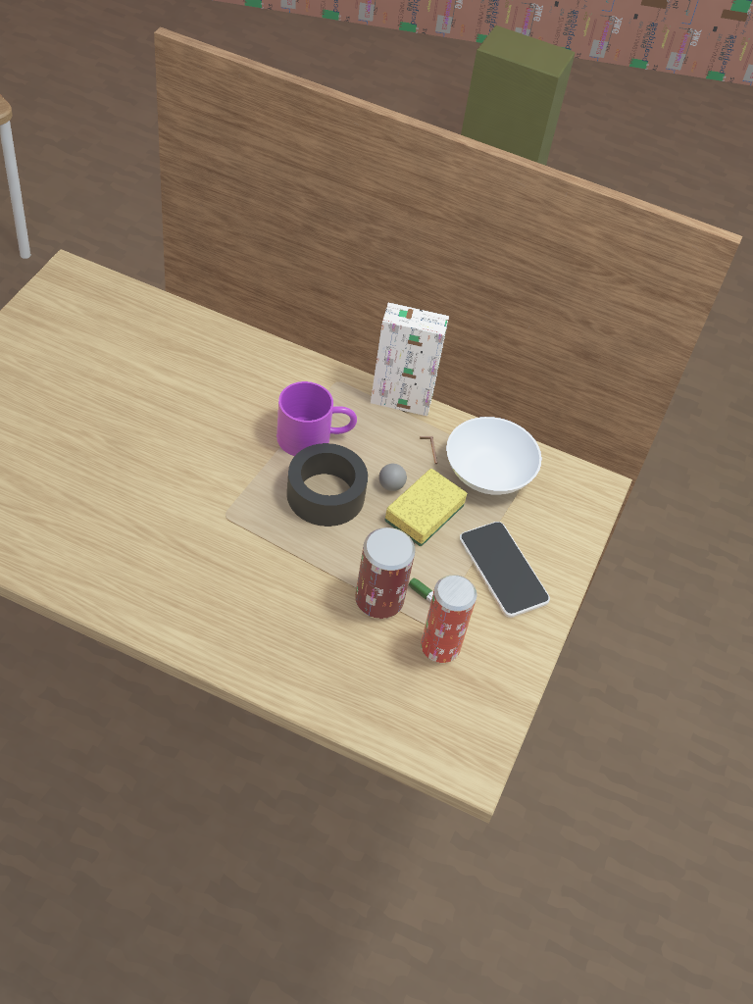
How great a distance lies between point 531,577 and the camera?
166.8cm

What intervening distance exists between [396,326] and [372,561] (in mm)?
375

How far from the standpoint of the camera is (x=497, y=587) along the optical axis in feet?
5.418

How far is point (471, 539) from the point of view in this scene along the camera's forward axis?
169.6 cm

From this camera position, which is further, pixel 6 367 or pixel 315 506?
pixel 6 367

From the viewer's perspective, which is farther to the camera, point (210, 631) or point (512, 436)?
point (512, 436)

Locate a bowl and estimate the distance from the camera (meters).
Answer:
(493, 455), 1.801 meters

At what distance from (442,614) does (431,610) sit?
0.023 metres

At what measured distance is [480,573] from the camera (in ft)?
5.463

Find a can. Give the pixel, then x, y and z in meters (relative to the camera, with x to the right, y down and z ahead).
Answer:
(448,618), at (0.088, 0.143, 1.493)

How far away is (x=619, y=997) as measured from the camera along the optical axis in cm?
227.5

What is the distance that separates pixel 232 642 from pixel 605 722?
1.293 metres

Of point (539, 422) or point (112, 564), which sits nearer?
point (112, 564)

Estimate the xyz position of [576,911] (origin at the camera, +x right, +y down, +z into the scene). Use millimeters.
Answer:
(388, 796, 2367)

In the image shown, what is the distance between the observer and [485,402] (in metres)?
2.306

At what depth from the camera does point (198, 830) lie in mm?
2387

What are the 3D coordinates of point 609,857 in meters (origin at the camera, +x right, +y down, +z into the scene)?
(0.467, 0.713, 2.442)

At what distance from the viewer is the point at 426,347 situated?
1730 millimetres

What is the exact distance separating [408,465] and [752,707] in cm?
130.6
